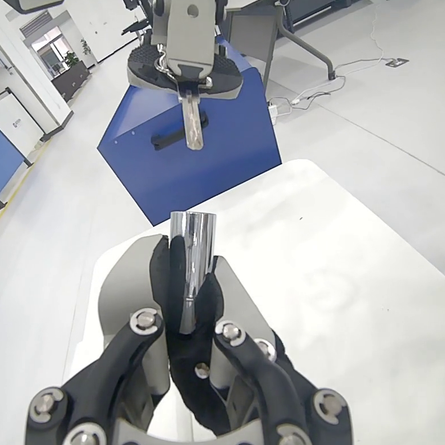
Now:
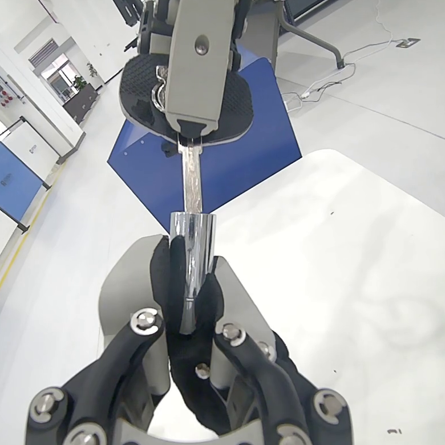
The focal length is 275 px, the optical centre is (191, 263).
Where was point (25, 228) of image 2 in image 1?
[2, 204]
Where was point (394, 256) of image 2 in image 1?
[347, 261]
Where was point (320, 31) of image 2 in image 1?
[315, 40]
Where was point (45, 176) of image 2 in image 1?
[28, 152]
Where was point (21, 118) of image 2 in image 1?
[7, 90]
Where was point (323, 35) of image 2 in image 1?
[318, 44]
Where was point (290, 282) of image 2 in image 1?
[257, 277]
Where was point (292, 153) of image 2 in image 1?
[273, 159]
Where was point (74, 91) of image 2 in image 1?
[65, 67]
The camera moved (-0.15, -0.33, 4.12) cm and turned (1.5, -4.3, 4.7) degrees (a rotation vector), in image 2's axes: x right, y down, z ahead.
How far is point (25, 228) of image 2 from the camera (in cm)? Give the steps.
In image 1: (2, 204)
Lens distortion: too large to triangulate
Depth ~ 400.0 cm
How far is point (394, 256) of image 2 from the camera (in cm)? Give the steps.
In image 1: (347, 261)
Lens distortion: too large to triangulate
Depth ~ 35.9 cm
